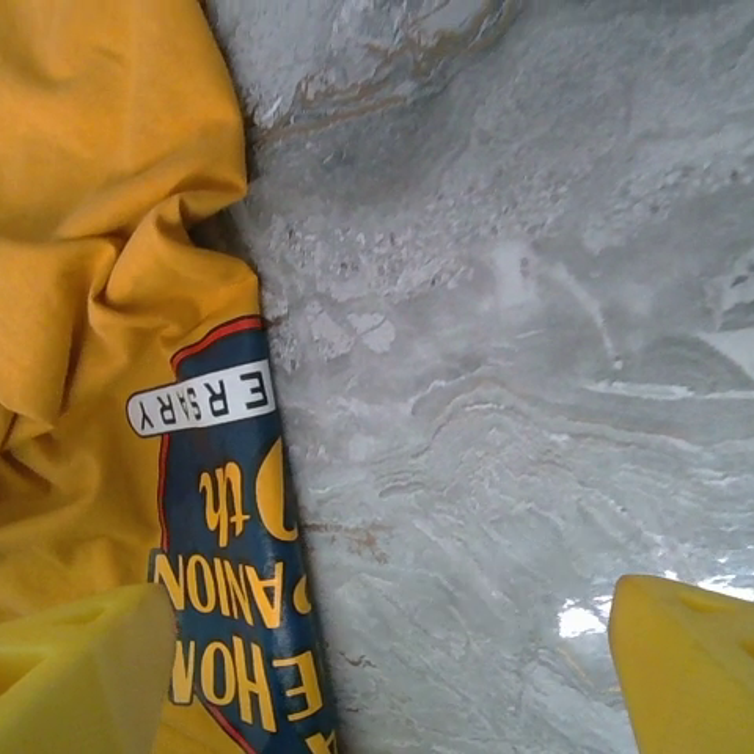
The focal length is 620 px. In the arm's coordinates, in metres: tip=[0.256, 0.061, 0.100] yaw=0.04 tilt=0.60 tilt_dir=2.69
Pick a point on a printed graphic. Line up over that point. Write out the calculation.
Printed graphic: at (219, 597)
Going straight down, the gripper lands at: (555, 457)
Offset right in the image ≈ -0.119 m
Offset up in the image ≈ -0.066 m
Image right, in the arm's axes = (cos(yaw), sin(yaw)) = (cos(0.04), sin(0.04)) = (0.999, 0.040)
Image up, in the arm's axes = (-sin(yaw), cos(yaw)) = (-0.040, 0.999)
Move = offset right · image right + offset up · image up = -0.119 · (0.999, 0.040) + (-0.066) · (-0.040, 0.999) = (-0.116, -0.071) m
New position = tip + move = (0.256, 0.061) + (-0.116, -0.071) = (0.140, -0.010) m
Distance to move = √((-0.116)² + (-0.071)²) = 0.136 m
Lined up before the move (within 0.02 m)? 0.136 ≥ 0.02, so no
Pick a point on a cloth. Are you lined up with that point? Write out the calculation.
Cloth: at (22, 314)
Going straight down, the gripper lands at: (555, 457)
Offset right in the image ≈ -0.170 m
Offset up in the image ≈ 0.040 m
Image right, in the arm's axes = (cos(yaw), sin(yaw)) = (cos(0.04), sin(0.04)) = (0.999, 0.040)
Image up, in the arm's axes = (-sin(yaw), cos(yaw)) = (-0.040, 0.999)
Move = offset right · image right + offset up · image up = -0.170 · (0.999, 0.040) + 0.040 · (-0.040, 0.999) = (-0.171, 0.033) m
New position = tip + move = (0.256, 0.061) + (-0.171, 0.033) = (0.085, 0.094) m
Distance to move = √((-0.171)² + 0.033²) = 0.174 m
Lined up (within 0.02 m)? 0.174 ≥ 0.02, so no
